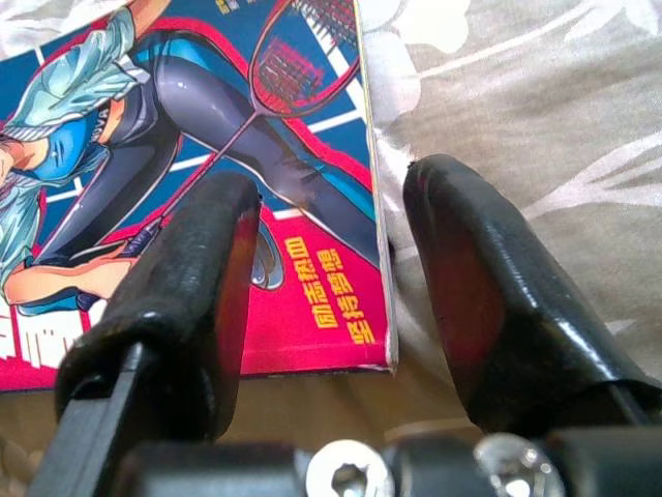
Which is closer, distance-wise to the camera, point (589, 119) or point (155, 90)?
point (589, 119)

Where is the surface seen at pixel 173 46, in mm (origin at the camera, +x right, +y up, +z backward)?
(-59, 76, -155)

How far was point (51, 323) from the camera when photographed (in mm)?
143

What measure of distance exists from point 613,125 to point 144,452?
0.427ft

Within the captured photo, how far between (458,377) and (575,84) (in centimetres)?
9.0

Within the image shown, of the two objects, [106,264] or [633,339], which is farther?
[106,264]

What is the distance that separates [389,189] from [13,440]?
0.177 metres

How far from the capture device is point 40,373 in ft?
0.455

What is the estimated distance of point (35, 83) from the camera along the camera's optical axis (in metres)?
0.179

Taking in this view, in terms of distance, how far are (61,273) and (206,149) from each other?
70 mm

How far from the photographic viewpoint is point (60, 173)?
160 millimetres

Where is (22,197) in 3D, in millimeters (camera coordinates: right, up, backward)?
(-123, 20, -164)

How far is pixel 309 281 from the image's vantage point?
11.5 centimetres

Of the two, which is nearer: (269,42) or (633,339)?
(633,339)

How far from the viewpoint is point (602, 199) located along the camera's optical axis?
0.106 metres

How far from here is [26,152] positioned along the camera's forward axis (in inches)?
6.69

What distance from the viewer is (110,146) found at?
0.155 m

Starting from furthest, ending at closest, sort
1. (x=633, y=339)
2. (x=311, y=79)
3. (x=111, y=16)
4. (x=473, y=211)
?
(x=111, y=16), (x=311, y=79), (x=633, y=339), (x=473, y=211)

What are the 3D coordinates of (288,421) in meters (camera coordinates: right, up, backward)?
(-0.013, -0.056, -0.131)

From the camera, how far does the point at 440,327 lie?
0.101 metres

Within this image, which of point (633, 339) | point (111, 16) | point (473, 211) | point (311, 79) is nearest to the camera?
point (473, 211)

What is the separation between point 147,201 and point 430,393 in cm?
11.2

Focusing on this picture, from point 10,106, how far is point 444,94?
7.29 inches
